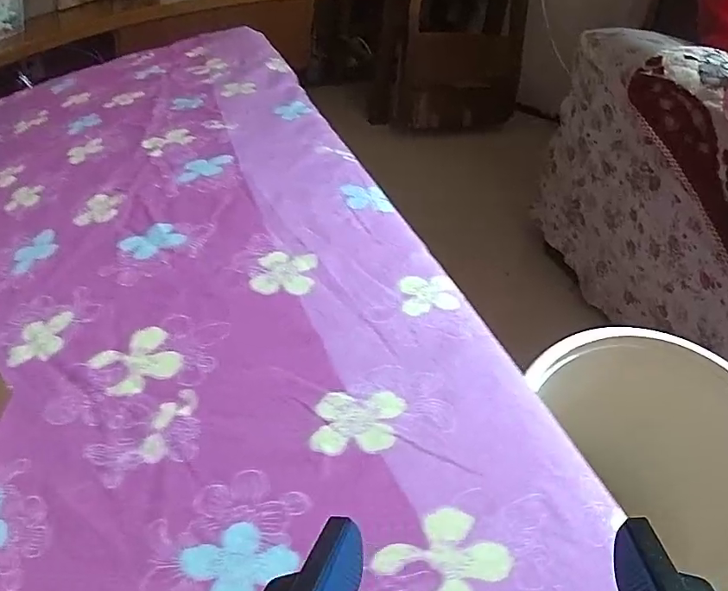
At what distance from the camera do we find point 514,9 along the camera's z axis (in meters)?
1.303

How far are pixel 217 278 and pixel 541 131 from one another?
1456 millimetres

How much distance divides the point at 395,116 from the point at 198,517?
1346 mm

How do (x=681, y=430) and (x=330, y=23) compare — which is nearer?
(x=681, y=430)

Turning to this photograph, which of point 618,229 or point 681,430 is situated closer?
point 681,430

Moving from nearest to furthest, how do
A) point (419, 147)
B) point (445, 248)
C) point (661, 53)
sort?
1. point (661, 53)
2. point (445, 248)
3. point (419, 147)

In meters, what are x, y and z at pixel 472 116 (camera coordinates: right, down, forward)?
(0.282, -0.515, 1.423)

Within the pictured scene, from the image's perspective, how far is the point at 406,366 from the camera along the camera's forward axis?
0.249 metres

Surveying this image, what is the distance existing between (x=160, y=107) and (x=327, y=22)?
1.280m

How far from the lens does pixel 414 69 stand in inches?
50.26

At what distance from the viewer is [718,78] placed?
1.868 feet

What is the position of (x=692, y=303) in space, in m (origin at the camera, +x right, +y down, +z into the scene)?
(0.462, -0.004, 0.654)

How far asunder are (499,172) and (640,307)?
61.6 cm

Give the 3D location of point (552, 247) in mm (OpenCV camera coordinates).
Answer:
(388, -109, 1062)

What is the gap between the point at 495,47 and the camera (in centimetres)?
132.1

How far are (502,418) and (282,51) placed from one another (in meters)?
1.383

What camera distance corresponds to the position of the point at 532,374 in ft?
1.152

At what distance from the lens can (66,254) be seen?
310 mm

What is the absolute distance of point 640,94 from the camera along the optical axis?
0.634 metres

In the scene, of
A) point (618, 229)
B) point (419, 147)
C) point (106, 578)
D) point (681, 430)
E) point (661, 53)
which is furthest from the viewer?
point (419, 147)

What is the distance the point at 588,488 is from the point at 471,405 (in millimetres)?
65

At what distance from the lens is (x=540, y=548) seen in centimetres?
18.1

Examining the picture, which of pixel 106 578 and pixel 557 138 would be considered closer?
pixel 106 578
